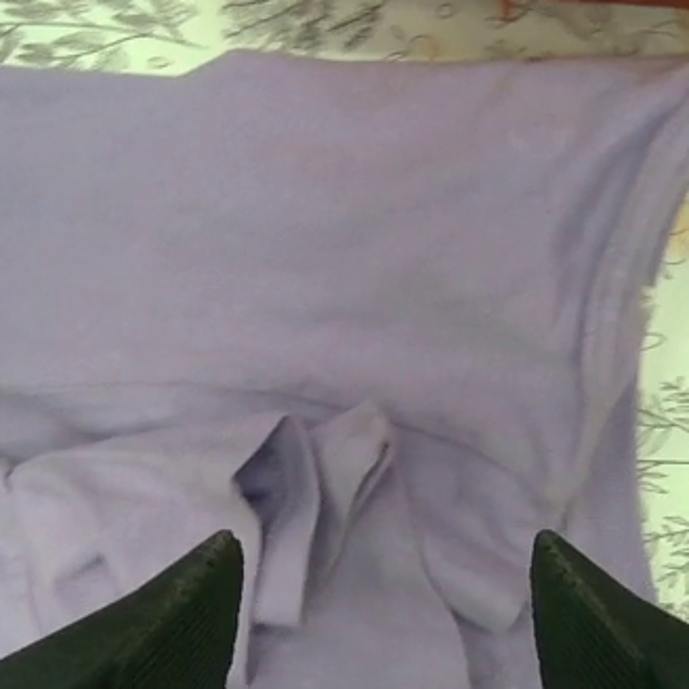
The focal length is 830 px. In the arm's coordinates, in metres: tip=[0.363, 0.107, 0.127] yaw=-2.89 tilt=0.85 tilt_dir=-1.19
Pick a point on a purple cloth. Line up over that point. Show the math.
Purple cloth: at (57, 326)
Going straight down, the gripper lands at: (440, 490)
Gap right in the image ≈ -0.129 m
Gap up in the image ≈ 0.053 m
Image right, in the arm's axes = (cos(yaw), sin(yaw)) = (cos(-2.89), sin(-2.89)) = (-0.969, -0.249)
Image up, in the arm's axes = (-sin(yaw), cos(yaw)) = (0.249, -0.969)
Move = gap right × image right + gap up × image up = -0.129 × (-0.969, -0.249) + 0.053 × (0.249, -0.969) = (0.138, -0.019) m
New position = tip + move = (0.363, 0.107) + (0.138, -0.019) = (0.501, 0.088) m
Distance to move = √(0.138² + (-0.019)²) = 0.139 m
Lined up before moving (within 0.02 m)? 0.139 ≥ 0.02, so no
